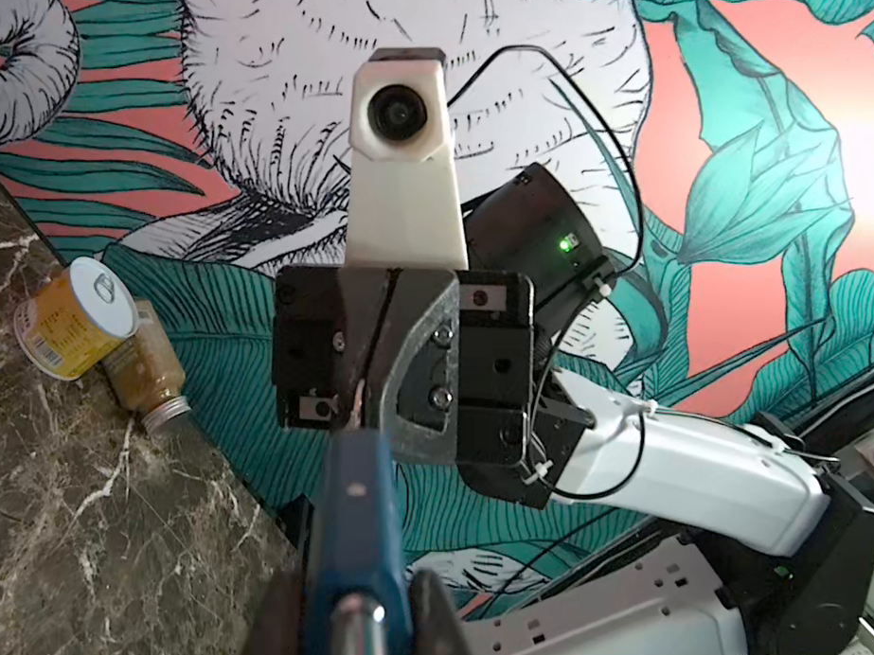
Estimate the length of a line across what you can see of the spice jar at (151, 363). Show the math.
True size ≈ 5.9 cm
Edge pixels: (112, 383), (174, 352)
Apparent size = sqrt((174 - 112)^2 + (383 - 352)^2) = 69 px
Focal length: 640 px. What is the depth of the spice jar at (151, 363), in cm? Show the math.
Depth = focal length * true size / apparent size = 640 * 5.9 / 69 = 54.7 cm
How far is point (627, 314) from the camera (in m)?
0.729
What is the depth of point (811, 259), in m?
0.711
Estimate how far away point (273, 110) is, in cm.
68.0
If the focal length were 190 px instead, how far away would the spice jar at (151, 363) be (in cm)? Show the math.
Depth = focal length * true size / apparent size = 190 * 5.9 / 69 = 16.2 cm
